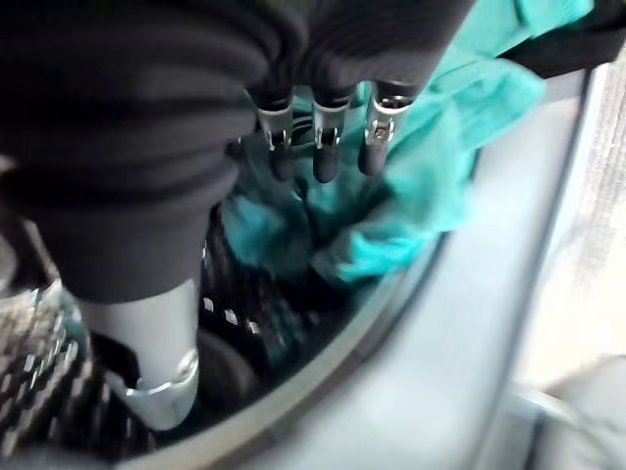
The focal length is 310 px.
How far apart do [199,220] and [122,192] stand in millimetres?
15

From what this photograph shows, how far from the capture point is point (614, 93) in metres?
0.20

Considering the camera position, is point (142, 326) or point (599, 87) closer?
point (142, 326)

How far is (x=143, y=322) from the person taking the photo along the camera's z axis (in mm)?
66

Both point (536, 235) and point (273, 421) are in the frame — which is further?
point (536, 235)

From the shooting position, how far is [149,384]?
0.248ft

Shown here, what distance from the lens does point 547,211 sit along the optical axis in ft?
0.59

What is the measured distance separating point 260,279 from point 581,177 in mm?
208

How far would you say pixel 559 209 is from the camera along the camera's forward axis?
0.603 ft

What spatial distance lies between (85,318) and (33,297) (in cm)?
9.2

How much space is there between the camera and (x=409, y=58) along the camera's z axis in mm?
78

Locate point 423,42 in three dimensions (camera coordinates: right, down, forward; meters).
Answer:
(0.030, -0.048, 0.073)

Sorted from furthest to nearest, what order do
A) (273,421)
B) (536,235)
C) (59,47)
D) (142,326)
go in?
1. (536,235)
2. (273,421)
3. (142,326)
4. (59,47)

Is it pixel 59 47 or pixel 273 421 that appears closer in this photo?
pixel 59 47

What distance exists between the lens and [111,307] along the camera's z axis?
0.06 metres

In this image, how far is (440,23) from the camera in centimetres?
6.9

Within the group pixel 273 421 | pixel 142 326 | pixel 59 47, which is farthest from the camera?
pixel 273 421

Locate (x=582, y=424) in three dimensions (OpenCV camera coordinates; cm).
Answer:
(12.4, 7.7, 13.2)

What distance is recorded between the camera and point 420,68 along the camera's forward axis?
82 millimetres

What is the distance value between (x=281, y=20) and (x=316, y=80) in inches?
0.85

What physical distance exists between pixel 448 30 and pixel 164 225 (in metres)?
0.08

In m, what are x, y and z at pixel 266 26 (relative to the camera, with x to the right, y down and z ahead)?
(-0.005, -0.040, 0.056)

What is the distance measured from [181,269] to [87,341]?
0.10 metres
